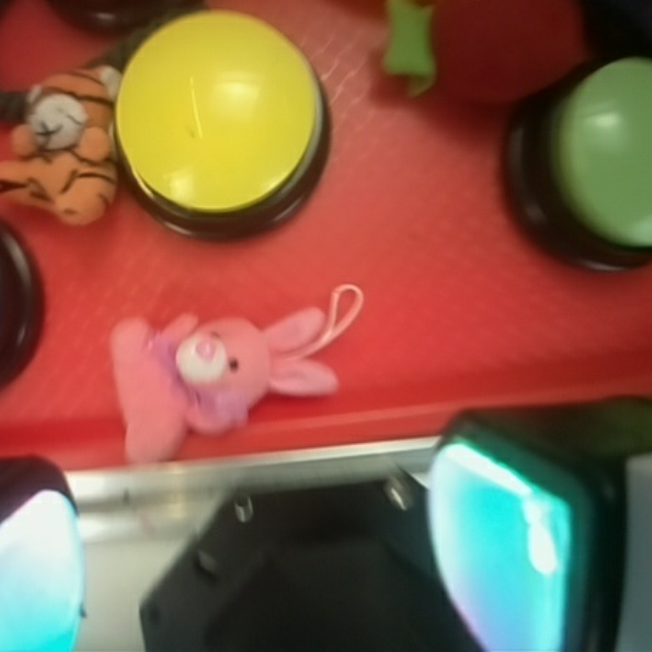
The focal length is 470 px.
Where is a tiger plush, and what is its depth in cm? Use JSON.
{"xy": [60, 173], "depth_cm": 17.6}
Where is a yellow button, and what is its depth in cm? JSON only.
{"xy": [219, 100], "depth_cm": 16.3}
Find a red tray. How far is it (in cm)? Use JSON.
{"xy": [473, 319], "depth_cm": 19.6}
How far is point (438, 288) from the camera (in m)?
0.197
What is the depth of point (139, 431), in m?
0.175
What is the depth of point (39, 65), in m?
0.201
